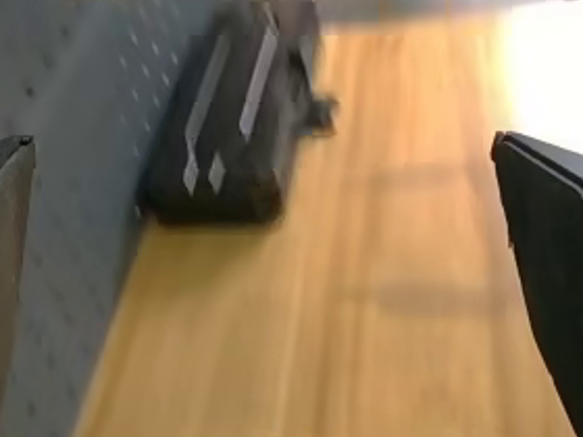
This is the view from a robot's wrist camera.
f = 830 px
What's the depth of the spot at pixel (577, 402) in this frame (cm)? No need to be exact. 11 cm
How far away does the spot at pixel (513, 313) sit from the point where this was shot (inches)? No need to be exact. 17 in
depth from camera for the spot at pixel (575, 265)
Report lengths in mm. 107 mm
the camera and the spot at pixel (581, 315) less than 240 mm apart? yes
